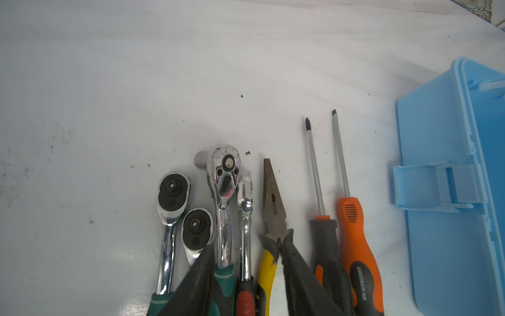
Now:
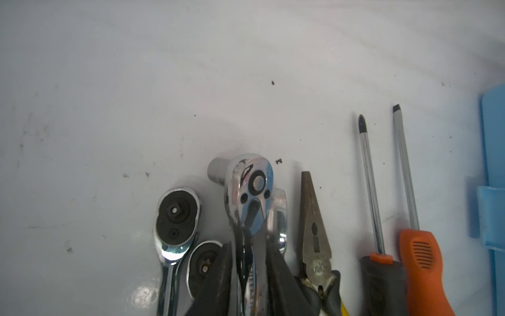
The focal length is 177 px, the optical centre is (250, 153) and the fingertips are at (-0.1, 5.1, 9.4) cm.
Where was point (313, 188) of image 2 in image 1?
[272, 170]
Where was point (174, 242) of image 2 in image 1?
[172, 209]
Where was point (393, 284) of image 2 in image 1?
[329, 232]
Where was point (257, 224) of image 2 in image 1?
[230, 191]
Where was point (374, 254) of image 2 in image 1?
[317, 215]
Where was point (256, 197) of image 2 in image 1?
[228, 172]
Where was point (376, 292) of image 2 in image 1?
[318, 239]
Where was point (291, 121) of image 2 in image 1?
[256, 123]
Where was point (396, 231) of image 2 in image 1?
[335, 201]
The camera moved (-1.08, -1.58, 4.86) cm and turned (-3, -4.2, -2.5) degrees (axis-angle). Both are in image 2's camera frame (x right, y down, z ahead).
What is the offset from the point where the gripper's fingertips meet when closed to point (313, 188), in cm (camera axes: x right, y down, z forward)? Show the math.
Same point in image 1: (272, 170)
Lens distortion: small
Without the rotation = (272, 170) rotated by (3, 4.2, 2.5) degrees = (285, 162)
Disparity in x = 285 - 313 = -28 px
Pixels from centre = 285 - 250 = 35 px
Depth = (focal length × move right - pixels from centre × move ahead) / disparity = (177 × (-1.08) - 35 × 4.86) / (-28) = (-191.16 - 170.1) / (-28) = -361.26 / (-28) = 12.9 cm
Right of the camera ≈ 4.6 cm
Down from the camera ≈ 2.4 cm
From the fingertips = (right, down, depth) - fingertips = (4.6, 2.4, 12.9) - (-0.1, 5.1, 9.4) = (4.7, -2.7, 3.5) cm
If I closed now, would that point be between the fingertips? no
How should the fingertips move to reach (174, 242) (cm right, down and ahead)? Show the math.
Same point in image 1: (172, 209)
Lens distortion: small
Without the rotation = (172, 209) rotated by (3, 4.2, 2.5) degrees = (186, 194)
Disparity in y = 194 - 242 = -48 px
Pixels from centre = 194 - 153 = 41 px
Depth = (focal length × move down - pixels from centre × move ahead) / disparity = (177 × (-1.58) - 41 × 4.86) / (-48) = (-279.66 - 199.26) / (-48) = -478.92 / (-48) = 10.0 cm
Right of the camera ≈ -4.3 cm
Down from the camera ≈ 4.7 cm
From the fingertips = (right, down, depth) - fingertips = (-4.3, 4.7, 10.0) - (-0.1, 5.1, 9.4) = (-4.2, -0.4, 0.6) cm
If I closed now, would that point be between the fingertips? maybe
